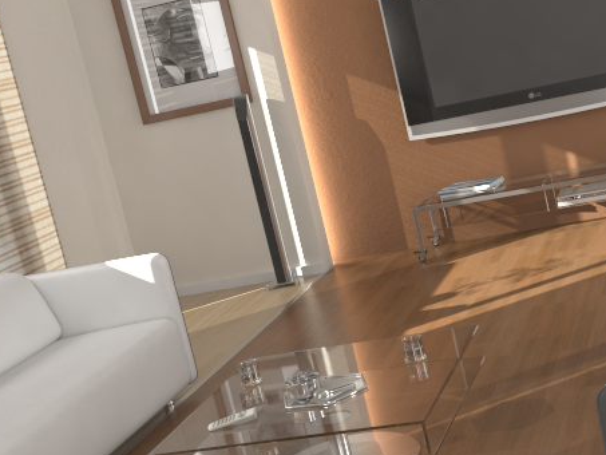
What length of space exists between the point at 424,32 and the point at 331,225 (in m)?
1.37

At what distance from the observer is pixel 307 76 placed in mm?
7316

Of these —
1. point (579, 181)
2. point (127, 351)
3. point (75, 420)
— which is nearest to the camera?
point (75, 420)

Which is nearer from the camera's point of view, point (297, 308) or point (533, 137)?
point (297, 308)

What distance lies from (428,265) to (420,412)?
333 centimetres

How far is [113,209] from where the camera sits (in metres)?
7.53

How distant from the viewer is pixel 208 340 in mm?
6301

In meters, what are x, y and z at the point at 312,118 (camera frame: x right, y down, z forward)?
(0.06, -0.68, 7.37)

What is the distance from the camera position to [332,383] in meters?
3.99

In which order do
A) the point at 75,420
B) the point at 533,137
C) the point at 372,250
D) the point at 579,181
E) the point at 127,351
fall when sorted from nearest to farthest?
the point at 75,420, the point at 127,351, the point at 579,181, the point at 533,137, the point at 372,250

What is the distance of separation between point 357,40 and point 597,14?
1.45 m

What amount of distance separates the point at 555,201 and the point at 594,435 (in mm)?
3188

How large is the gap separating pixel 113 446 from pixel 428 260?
9.20 ft

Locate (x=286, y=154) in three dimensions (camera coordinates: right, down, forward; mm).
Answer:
(-94, -442, 7209)

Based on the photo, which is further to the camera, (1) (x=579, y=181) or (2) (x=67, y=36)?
(2) (x=67, y=36)

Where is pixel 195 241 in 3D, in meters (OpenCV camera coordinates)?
(-0.66, 0.09, 7.53)

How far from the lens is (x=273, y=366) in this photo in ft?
14.4

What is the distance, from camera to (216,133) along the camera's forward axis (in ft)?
24.0

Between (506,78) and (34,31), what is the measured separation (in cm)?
275

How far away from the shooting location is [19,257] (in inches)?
256

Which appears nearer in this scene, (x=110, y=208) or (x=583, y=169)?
(x=583, y=169)

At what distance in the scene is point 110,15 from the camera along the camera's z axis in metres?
7.36

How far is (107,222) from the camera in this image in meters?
7.44
